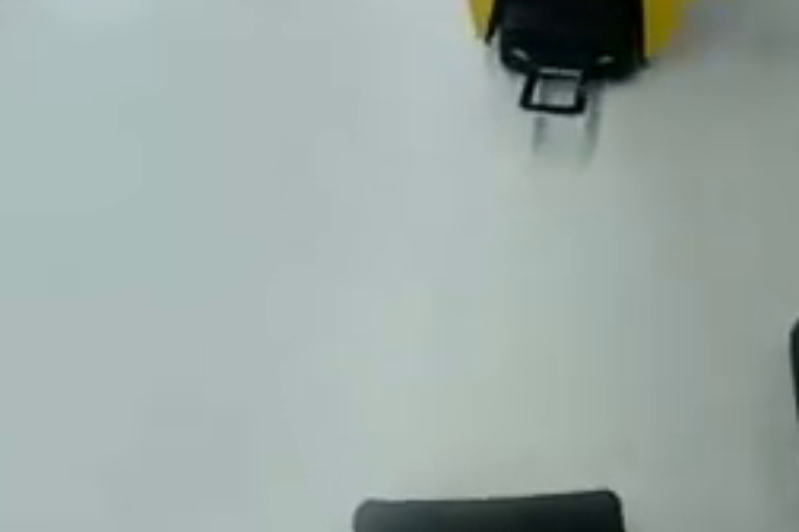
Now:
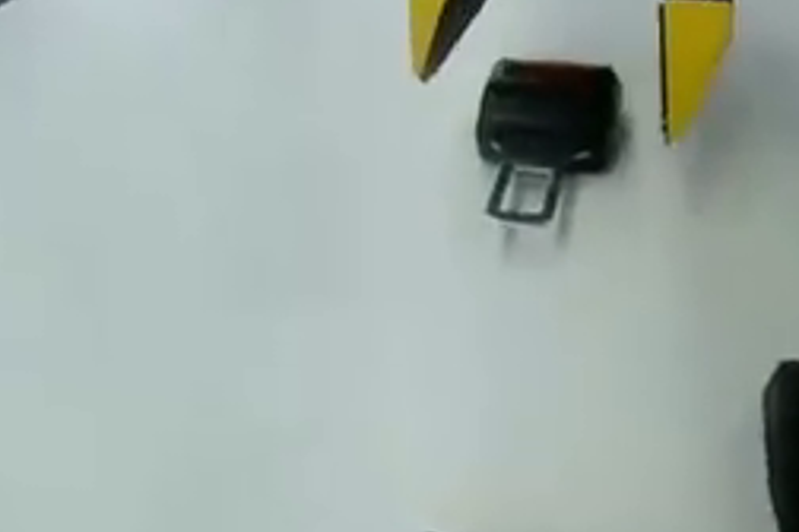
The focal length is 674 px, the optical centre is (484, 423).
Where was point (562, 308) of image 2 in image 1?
[571, 252]
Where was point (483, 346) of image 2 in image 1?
[489, 291]
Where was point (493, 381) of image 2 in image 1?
[501, 327]
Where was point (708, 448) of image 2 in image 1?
[730, 395]
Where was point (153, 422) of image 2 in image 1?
[138, 380]
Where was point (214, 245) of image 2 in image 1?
[200, 196]
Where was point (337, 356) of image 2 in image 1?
[333, 304]
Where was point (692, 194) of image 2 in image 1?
[700, 139]
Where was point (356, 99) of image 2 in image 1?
[347, 48]
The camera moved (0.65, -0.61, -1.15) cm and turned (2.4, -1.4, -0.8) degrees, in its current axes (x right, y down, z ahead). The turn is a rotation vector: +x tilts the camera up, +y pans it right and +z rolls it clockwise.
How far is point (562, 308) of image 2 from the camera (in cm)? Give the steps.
Match in image 1: (571, 252)
Lens distortion: small
With the camera's turn undone = (571, 252) rotated by (-2.4, 1.4, 0.8) degrees = (589, 283)
Disparity in x = 589 - 562 = 27 px
Pixels from centre = 589 - 484 = 105 px
Depth = (focal length * move right - pixels from centre * move ahead) / disparity = (674 * 0.65 - 105 * (-1.15)) / 27 = (438.1 - (-120.75)) / 27 = 558.85 / 27 = 20.7 cm
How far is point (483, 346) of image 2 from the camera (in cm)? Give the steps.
Match in image 1: (489, 291)
Lens distortion: small
With the camera's turn undone = (489, 291) rotated by (-2.4, 1.4, 0.8) degrees = (507, 320)
Disparity in y = 320 - 346 = -26 px
Pixels from centre = 320 - 423 = -103 px
Depth = (focal length * move down - pixels from centre * move ahead) / disparity = (674 * (-0.61) - (-103) * (-1.15)) / (-26) = (-411.14 - 118.45) / (-26) = -529.59 / (-26) = 20.4 cm
